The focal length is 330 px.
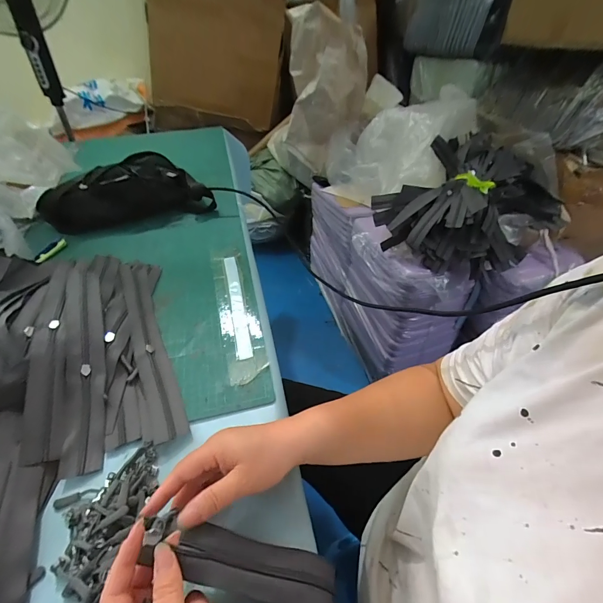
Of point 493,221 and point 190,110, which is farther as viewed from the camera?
point 190,110

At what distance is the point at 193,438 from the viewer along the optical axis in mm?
382

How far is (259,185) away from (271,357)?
1261 mm

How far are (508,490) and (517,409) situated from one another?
5.3 cm

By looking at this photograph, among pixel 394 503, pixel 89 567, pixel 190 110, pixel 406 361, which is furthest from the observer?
pixel 190 110

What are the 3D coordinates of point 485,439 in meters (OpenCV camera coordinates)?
(0.133, 0.100, 0.241)

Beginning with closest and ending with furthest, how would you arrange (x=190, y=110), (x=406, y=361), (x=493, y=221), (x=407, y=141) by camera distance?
1. (x=493, y=221)
2. (x=407, y=141)
3. (x=406, y=361)
4. (x=190, y=110)

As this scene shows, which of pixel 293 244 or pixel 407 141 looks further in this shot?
pixel 293 244

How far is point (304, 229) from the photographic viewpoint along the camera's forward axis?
162.6 centimetres

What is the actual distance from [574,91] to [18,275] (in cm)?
137.4

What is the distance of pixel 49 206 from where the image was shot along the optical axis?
24.65 inches

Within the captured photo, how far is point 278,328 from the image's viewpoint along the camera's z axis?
4.562 ft

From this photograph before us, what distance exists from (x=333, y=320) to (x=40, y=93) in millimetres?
1469

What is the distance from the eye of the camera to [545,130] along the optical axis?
0.959m

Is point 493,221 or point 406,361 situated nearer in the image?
point 493,221

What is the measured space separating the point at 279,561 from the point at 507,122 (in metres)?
1.305

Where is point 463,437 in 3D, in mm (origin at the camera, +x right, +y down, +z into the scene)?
(123, 104, 254)

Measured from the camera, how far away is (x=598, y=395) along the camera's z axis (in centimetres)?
20.2

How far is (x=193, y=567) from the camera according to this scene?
259 millimetres

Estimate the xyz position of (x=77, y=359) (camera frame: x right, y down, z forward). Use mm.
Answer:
(-268, 69, 399)

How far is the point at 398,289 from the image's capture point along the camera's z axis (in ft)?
3.095

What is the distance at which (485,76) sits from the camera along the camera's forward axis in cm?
120.6

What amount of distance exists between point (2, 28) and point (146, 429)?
1.549 metres
